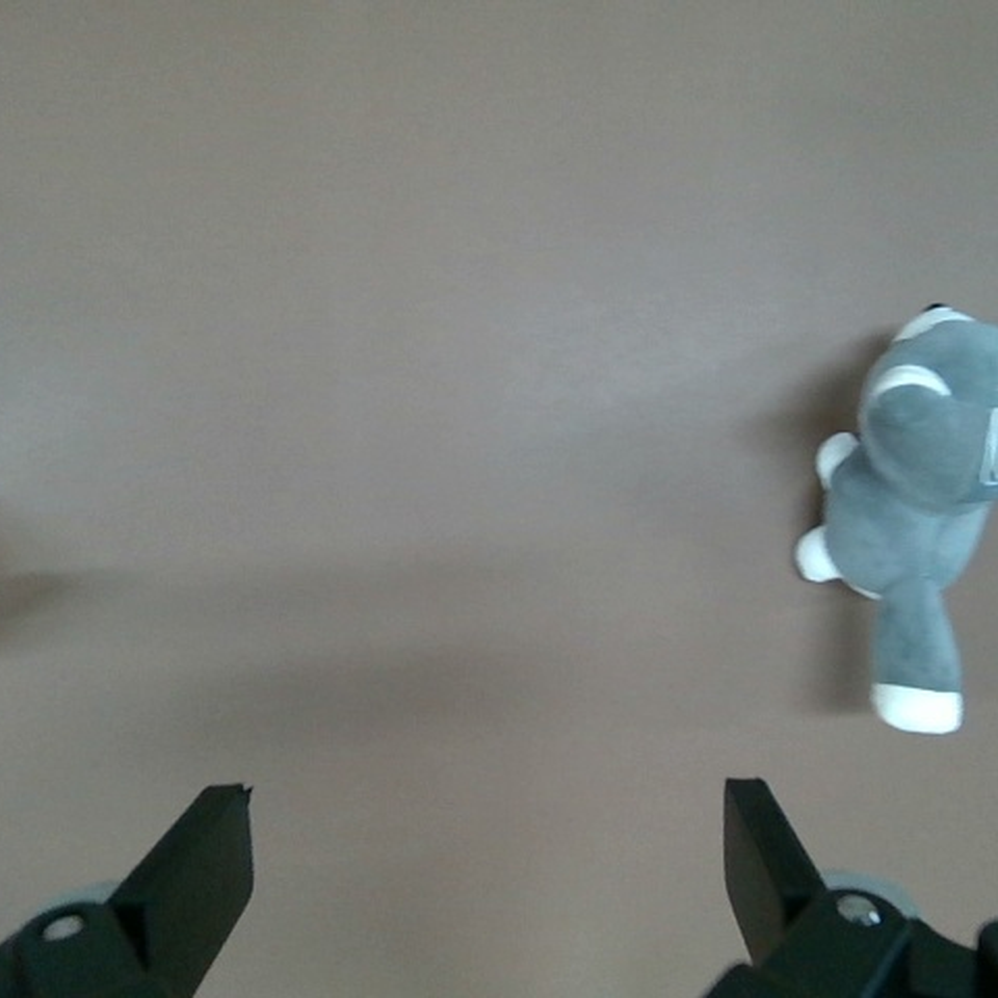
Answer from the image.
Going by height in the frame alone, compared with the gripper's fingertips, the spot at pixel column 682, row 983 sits lower.
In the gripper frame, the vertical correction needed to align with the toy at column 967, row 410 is 7.8 centimeters up.
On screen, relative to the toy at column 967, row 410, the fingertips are lower.
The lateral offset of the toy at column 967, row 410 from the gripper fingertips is 25.8 centimeters to the right.
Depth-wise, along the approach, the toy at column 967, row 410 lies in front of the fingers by 30.3 centimeters.
